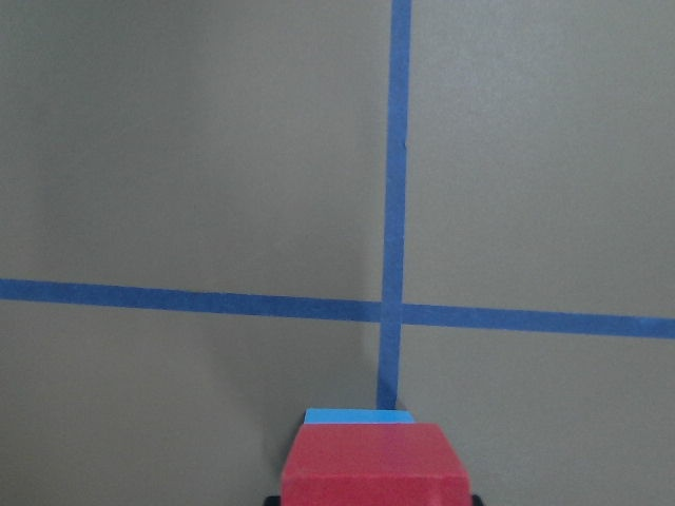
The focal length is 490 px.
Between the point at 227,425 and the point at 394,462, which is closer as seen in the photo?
the point at 394,462

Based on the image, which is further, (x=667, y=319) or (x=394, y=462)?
(x=667, y=319)

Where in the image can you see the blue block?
(359,417)

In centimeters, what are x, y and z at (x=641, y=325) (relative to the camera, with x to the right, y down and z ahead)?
(15.0, 3.5, 24.1)

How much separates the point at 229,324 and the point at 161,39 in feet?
0.476

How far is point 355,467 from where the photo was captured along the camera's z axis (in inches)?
5.81

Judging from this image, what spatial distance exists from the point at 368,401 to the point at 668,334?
0.499 feet

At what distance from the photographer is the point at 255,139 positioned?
0.242 m

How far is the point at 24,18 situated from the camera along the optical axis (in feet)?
0.795

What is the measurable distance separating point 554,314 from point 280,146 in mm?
159

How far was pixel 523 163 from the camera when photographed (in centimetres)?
24.4

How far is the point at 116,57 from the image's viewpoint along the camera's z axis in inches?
9.54

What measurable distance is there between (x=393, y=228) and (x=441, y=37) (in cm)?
10.0

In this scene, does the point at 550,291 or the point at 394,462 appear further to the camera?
the point at 550,291

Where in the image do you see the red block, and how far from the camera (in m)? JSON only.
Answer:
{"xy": [371, 466], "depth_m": 0.148}

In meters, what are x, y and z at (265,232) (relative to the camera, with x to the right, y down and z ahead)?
(-0.035, -0.011, 0.240)

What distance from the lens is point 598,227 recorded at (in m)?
0.243

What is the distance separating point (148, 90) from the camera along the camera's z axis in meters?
0.242

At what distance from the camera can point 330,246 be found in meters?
0.240
